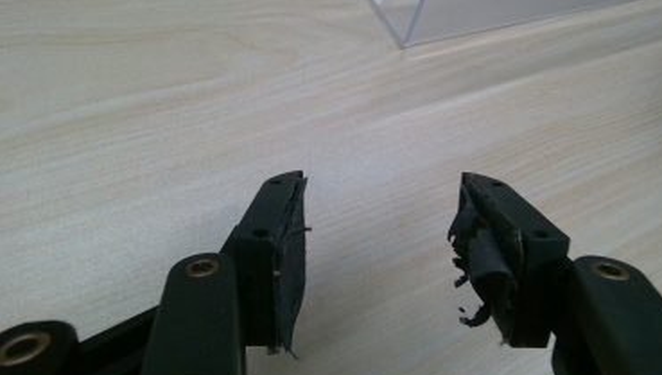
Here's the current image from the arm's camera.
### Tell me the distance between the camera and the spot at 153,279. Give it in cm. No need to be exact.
12 centimeters

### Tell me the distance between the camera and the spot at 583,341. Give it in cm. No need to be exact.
6 centimeters

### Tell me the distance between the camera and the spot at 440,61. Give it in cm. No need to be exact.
18 centimeters

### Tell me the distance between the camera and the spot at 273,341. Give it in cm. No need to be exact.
8 centimeters

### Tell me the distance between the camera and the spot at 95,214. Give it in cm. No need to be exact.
13 centimeters

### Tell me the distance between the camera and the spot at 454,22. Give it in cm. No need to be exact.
18 centimeters

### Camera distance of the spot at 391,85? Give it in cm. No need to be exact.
17 centimeters

